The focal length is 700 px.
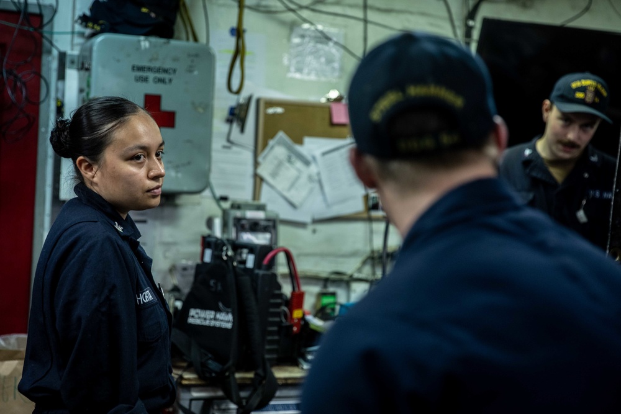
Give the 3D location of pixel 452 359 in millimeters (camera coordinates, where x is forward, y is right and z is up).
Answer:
(657, 134, -144)

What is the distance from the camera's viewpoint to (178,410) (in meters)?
3.00

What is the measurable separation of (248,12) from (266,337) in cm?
173

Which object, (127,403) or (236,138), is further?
(236,138)

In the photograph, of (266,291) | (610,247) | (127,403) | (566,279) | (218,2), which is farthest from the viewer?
(218,2)

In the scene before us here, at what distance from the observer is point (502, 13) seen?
4.03 meters

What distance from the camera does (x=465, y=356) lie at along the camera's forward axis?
0.66 meters

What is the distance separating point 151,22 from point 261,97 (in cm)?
72

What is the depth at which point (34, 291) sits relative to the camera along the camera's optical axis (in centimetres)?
163

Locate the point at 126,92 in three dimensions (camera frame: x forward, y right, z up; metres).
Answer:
(3.18, -0.84, 0.52)

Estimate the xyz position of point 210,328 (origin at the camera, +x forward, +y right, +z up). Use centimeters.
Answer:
(288, -41, -50)

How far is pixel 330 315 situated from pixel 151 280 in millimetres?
1986

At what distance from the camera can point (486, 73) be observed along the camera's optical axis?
80cm

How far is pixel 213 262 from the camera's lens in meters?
2.94

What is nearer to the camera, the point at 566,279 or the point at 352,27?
the point at 566,279

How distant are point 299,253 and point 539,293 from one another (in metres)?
3.15

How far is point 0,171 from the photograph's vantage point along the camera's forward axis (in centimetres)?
333

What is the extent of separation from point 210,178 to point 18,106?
99cm

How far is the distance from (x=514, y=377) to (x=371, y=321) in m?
0.15

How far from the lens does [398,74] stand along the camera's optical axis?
30.1 inches

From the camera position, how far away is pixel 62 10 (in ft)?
11.1

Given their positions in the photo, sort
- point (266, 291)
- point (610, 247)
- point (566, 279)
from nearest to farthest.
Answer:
1. point (566, 279)
2. point (610, 247)
3. point (266, 291)

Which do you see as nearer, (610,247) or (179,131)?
(610,247)
